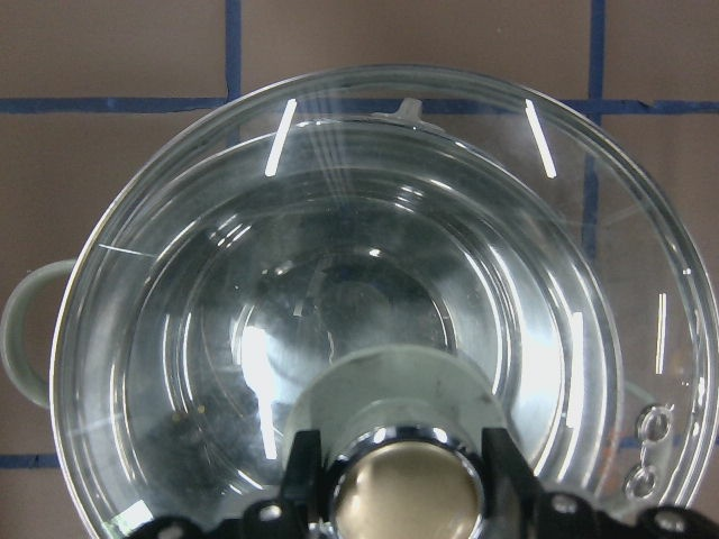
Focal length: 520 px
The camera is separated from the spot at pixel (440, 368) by 155 millimeters.
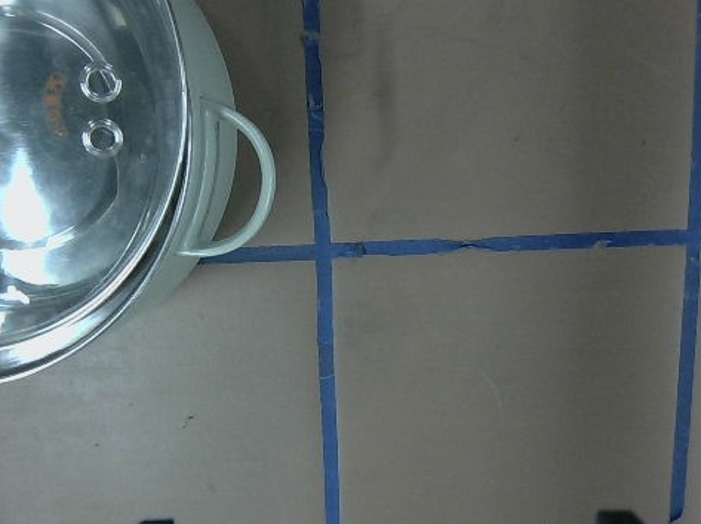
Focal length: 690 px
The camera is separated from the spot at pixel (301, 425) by 459 millimeters.
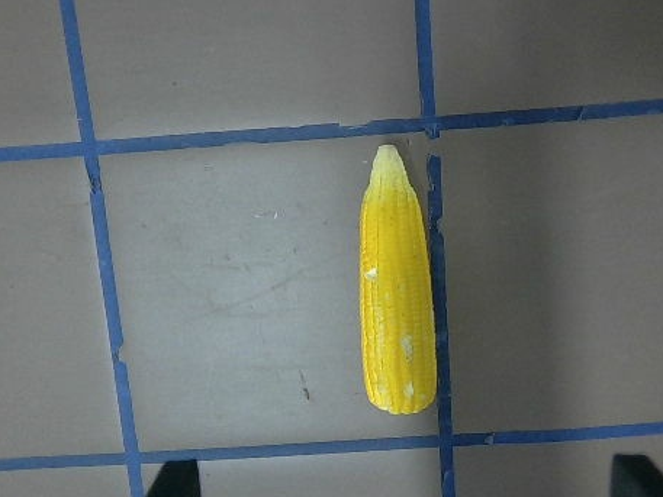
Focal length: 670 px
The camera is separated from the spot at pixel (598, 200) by 466 millimeters.
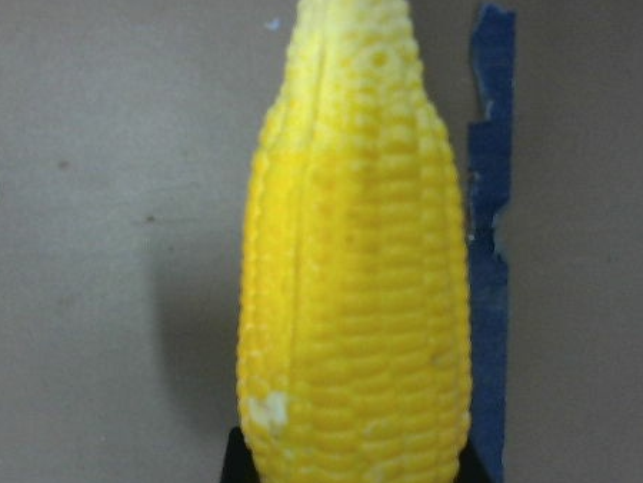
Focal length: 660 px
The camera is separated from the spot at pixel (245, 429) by 125 millimeters.
